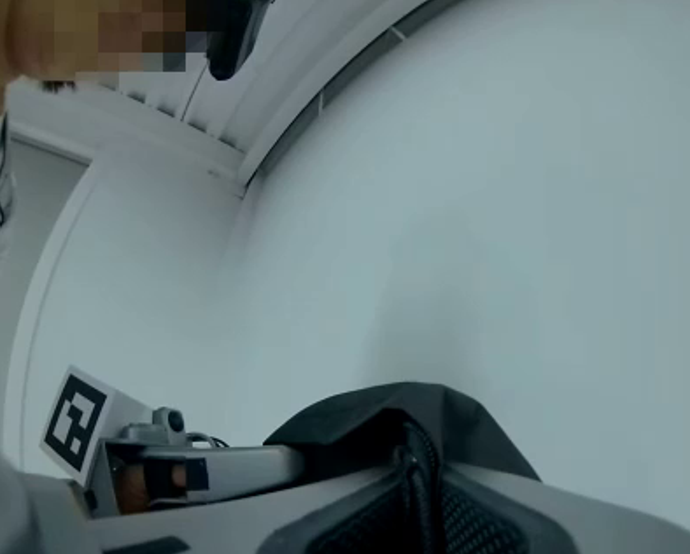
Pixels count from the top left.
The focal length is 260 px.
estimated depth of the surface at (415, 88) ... 30 inches
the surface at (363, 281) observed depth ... 23 inches
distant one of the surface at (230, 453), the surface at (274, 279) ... The surface at (274, 279)
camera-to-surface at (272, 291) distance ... 39 inches
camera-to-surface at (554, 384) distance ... 8 inches
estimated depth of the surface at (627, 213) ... 8 inches
